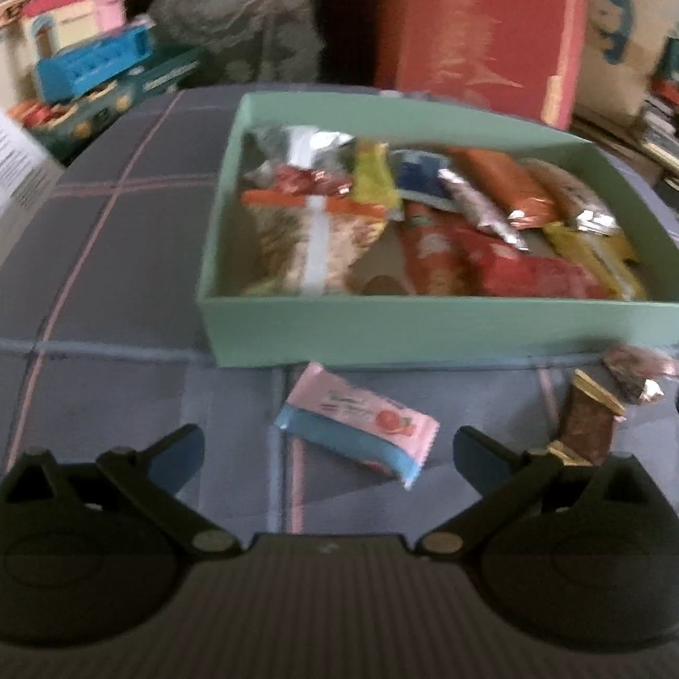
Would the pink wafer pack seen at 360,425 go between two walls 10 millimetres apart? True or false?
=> false
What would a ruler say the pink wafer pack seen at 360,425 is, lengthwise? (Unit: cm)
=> Best guess, 7.5 centimetres.
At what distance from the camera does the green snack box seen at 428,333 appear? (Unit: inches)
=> Depth: 7.5 inches.
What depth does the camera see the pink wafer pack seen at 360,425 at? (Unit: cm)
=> Around 17.9 centimetres.
